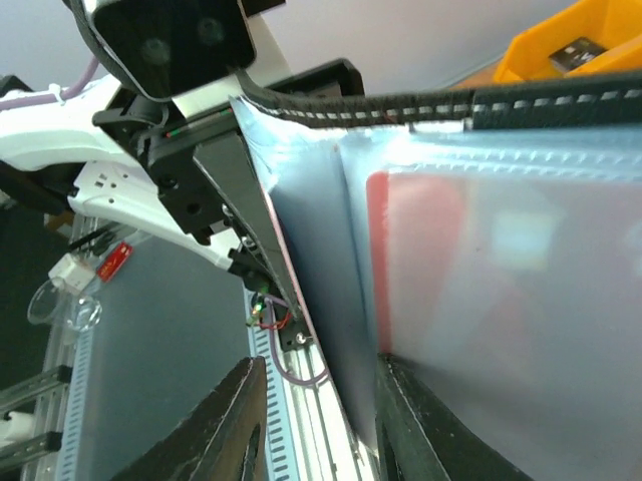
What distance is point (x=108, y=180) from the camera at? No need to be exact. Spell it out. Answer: Forty-four centimetres.
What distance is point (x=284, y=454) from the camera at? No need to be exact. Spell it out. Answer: Forty-nine centimetres.
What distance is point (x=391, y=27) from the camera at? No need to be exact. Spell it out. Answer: Sixty-four centimetres.
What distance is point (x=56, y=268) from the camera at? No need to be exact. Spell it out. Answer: Seventy-nine centimetres.
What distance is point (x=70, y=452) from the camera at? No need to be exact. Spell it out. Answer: Sixty-three centimetres.
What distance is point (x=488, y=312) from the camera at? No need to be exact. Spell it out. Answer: Seven centimetres.
